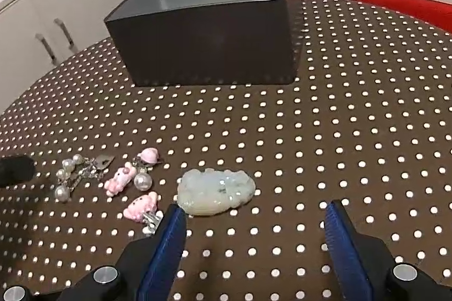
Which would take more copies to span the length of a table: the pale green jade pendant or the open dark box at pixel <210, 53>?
the pale green jade pendant
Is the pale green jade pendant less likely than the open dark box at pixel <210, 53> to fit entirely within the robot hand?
no
